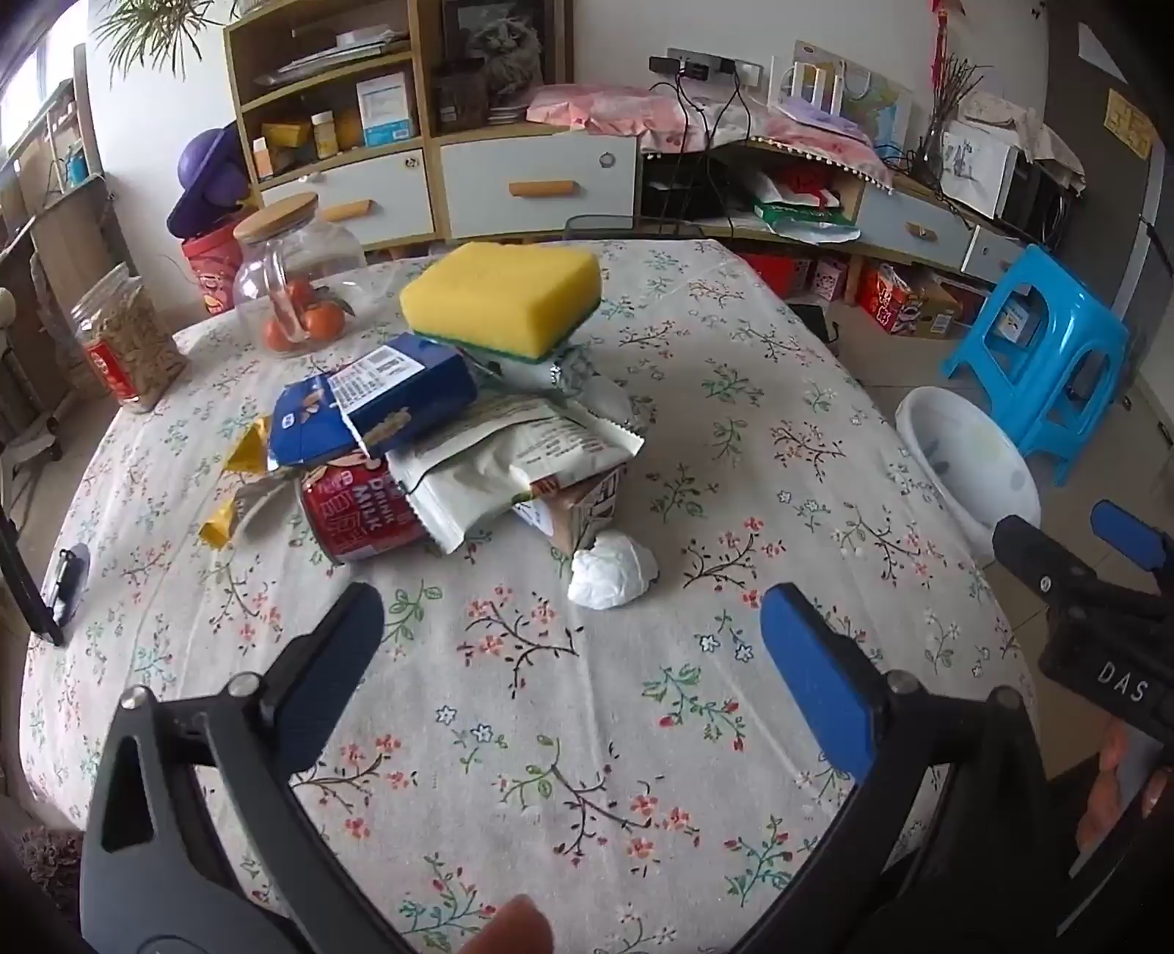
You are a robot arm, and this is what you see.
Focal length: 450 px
[request] Between the white tissue and the yellow sponge, which one has the shorter length in reality?
[reply] The white tissue
[request] The white tissue is the goal: which vertical direction on screen gets the yellow sponge there?
[reply] Down
